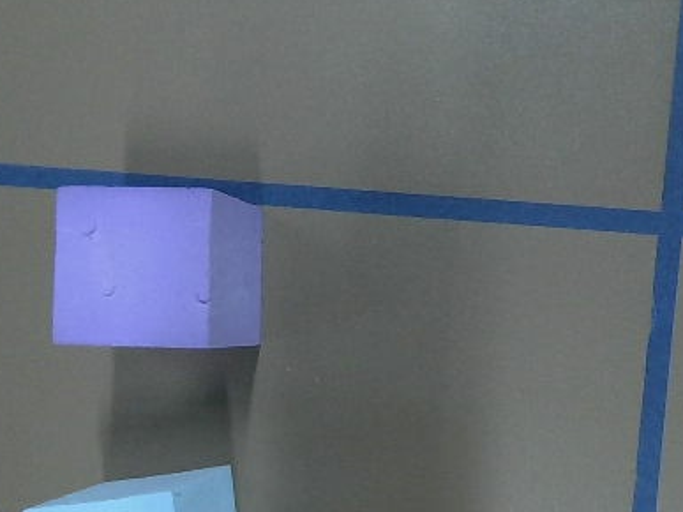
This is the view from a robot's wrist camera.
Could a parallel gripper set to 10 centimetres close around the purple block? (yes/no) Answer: Yes
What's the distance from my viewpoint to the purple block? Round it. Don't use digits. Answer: Thirty-one centimetres
